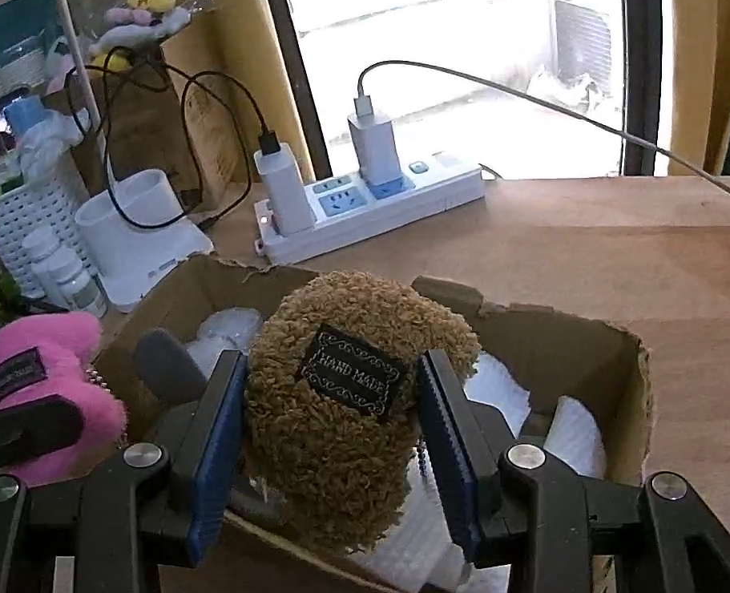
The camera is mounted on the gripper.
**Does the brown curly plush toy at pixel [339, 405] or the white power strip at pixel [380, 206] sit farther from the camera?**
The white power strip.

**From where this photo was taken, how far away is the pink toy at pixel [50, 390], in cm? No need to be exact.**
15 cm.

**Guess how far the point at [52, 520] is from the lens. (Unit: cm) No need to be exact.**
6 cm.

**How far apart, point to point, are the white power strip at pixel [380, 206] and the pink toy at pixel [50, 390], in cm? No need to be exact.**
29 cm.

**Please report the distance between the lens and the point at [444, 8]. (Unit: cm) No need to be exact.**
162 cm.

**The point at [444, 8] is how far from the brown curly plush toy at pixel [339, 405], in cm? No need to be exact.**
190 cm.

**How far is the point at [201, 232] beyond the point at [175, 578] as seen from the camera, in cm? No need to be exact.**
22 cm.

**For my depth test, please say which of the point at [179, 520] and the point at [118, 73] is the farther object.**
The point at [118, 73].

